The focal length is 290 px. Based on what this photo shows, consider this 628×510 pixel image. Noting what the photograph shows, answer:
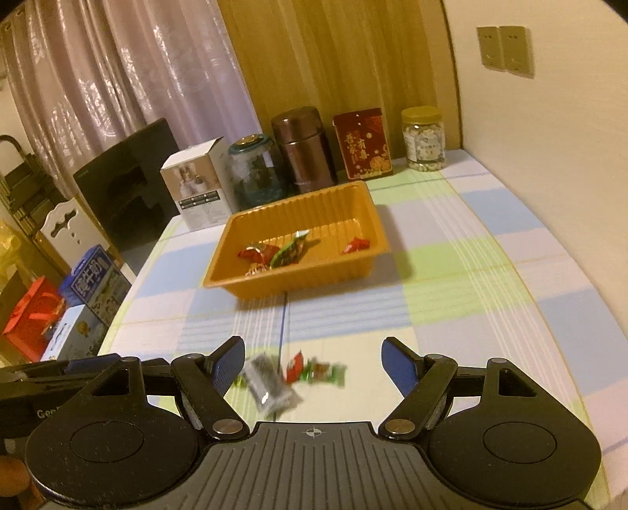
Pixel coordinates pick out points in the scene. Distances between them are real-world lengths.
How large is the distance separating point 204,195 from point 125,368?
0.62m

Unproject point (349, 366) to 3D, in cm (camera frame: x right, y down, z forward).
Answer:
(4.1, 11.0, 33.0)

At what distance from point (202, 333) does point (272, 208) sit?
0.859ft

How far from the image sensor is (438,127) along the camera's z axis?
1.811ft

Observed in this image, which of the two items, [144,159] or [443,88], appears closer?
[443,88]

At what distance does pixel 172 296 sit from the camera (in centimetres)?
51.8

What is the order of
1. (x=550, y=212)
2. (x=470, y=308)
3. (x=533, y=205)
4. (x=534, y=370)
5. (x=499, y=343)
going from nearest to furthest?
(x=534, y=370)
(x=499, y=343)
(x=470, y=308)
(x=550, y=212)
(x=533, y=205)

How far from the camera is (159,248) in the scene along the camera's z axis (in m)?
0.68

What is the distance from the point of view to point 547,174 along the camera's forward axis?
0.35 m

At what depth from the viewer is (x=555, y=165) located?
325 mm

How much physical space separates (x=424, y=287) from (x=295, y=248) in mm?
219

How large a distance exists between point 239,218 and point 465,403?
1.605ft

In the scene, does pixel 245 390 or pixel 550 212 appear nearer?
pixel 245 390

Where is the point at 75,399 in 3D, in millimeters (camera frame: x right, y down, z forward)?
(-59, 32, 50)

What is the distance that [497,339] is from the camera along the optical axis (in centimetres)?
29.3

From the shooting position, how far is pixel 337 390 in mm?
310

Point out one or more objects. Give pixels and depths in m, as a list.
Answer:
- red-green candy (314,371): 0.328 m
- dark silver-edged packet (269,385): 0.313 m
- orange plastic tray (298,281): 0.426 m

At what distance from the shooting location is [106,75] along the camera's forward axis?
1060 millimetres
